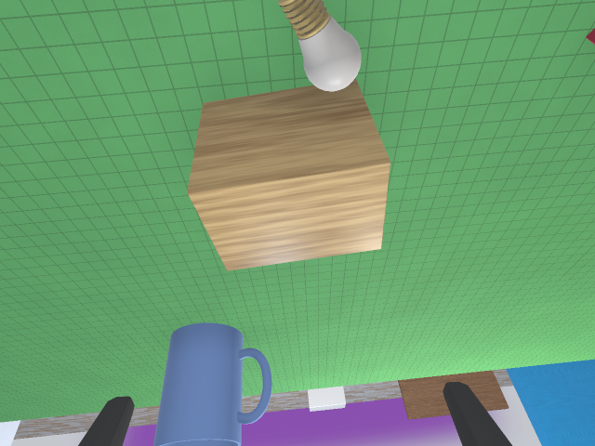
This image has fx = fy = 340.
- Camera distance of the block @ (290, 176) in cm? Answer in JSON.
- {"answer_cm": 14.3}
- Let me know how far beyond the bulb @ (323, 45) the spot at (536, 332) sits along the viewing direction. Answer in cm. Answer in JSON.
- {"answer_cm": 35.4}
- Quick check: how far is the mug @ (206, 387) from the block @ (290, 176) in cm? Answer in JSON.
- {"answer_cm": 29.0}
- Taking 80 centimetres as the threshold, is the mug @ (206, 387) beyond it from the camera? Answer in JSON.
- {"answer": false}
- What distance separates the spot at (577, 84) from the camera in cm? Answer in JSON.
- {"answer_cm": 20.4}
